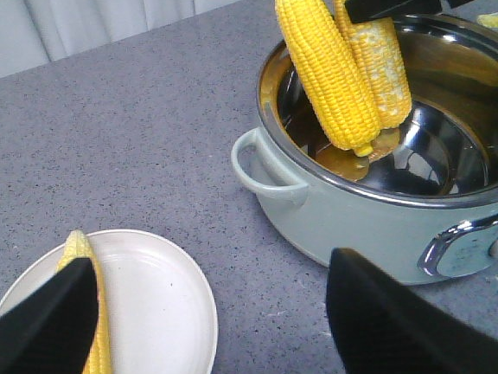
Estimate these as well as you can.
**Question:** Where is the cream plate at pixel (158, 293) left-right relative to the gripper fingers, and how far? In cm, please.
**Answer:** 4.6 centimeters to the left.

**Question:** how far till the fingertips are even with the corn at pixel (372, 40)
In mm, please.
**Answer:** ~296 millimeters.

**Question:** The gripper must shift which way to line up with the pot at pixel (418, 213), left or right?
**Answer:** Right.

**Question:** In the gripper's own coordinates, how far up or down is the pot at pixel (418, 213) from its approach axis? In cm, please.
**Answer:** 6.0 centimeters down.

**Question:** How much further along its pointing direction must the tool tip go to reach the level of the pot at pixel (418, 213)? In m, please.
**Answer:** ~0.156 meters.

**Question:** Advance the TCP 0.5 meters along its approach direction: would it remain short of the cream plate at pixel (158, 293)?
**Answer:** No.

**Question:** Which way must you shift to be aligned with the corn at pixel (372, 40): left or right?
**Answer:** Right.

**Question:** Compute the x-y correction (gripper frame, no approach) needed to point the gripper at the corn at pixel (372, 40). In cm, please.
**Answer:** 14.7 centimeters to the right; 4.1 centimeters up.

